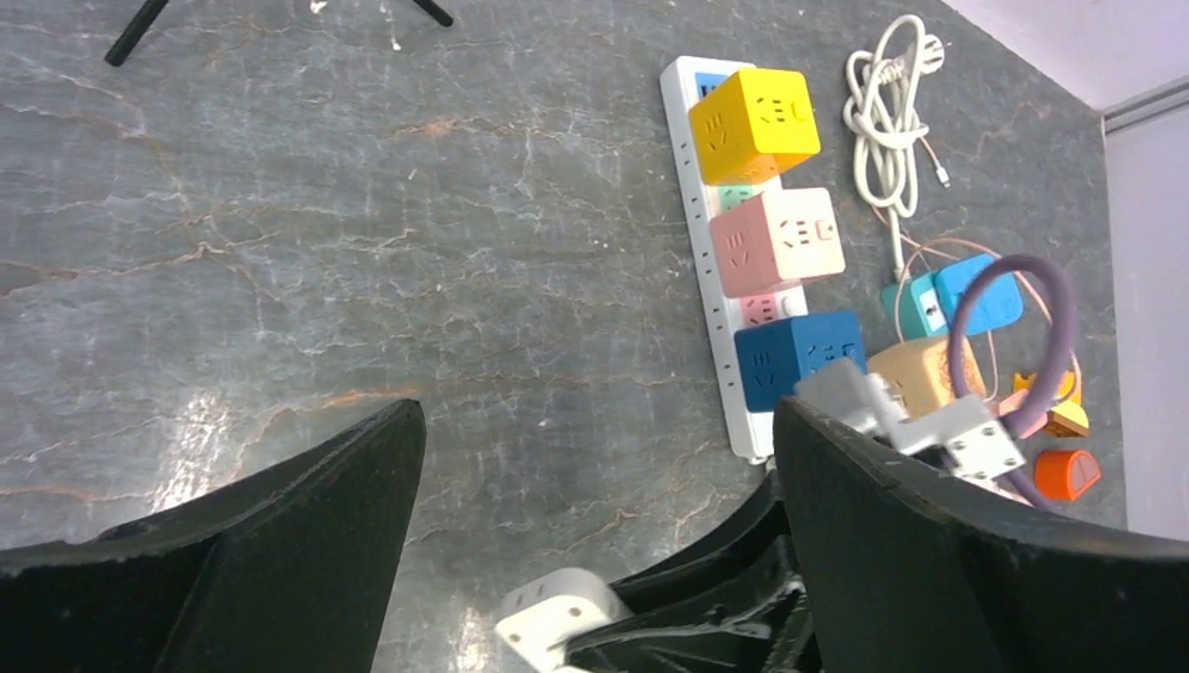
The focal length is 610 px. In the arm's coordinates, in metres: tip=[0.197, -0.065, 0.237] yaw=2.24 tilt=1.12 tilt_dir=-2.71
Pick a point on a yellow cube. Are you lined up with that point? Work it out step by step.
Yellow cube: pixel (755, 126)
Spot straight below the gripper: (423, 436)
Offset right in the picture ≈ 0.181 m
Offset up in the picture ≈ 0.195 m
Picture right, in the arm's axes = (cos(yaw), sin(yaw)) = (cos(2.24), sin(2.24)) = (-0.620, 0.784)
Picture up, in the arm's axes = (-sin(yaw), cos(yaw)) = (-0.784, -0.620)
Move = offset right * picture right + offset up * picture up = 0.181 * (-0.620, 0.784) + 0.195 * (-0.784, -0.620) = (-0.265, 0.021) m
Goal = tip + move = (0.197, -0.065) + (-0.265, 0.021) = (-0.068, -0.044) m
Distance to move = sqrt((-0.265)^2 + 0.021^2) = 0.266 m
Lined up (within 0.02 m)? 0.266 >= 0.02, so no
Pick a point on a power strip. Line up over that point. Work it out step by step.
Power strip: pixel (698, 232)
Spot straight below the gripper: (423, 436)
Offset right in the picture ≈ 0.187 m
Offset up in the picture ≈ 0.149 m
Picture right, in the arm's axes = (cos(yaw), sin(yaw)) = (cos(2.24), sin(2.24)) = (-0.620, 0.784)
Picture up, in the arm's axes = (-sin(yaw), cos(yaw)) = (-0.784, -0.620)
Move = offset right * picture right + offset up * picture up = 0.187 * (-0.620, 0.784) + 0.149 * (-0.784, -0.620) = (-0.233, 0.054) m
Goal = tip + move = (0.197, -0.065) + (-0.233, 0.054) = (-0.036, -0.011) m
Distance to move = sqrt((-0.233)^2 + 0.054^2) = 0.239 m
Lined up to begin with (within 0.02 m)? 0.239 >= 0.02, so no
